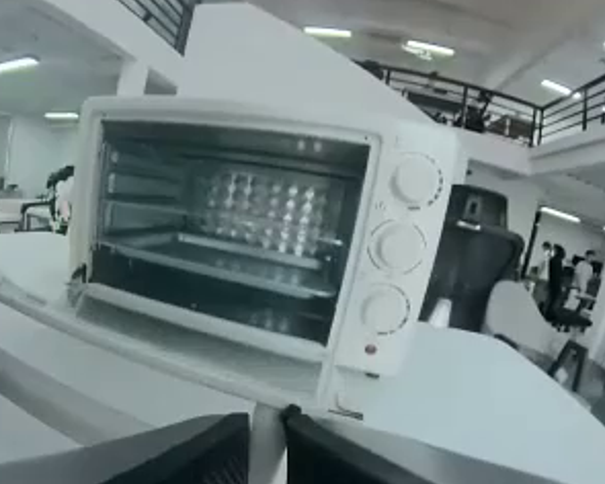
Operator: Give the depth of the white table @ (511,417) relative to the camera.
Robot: 0.309 m
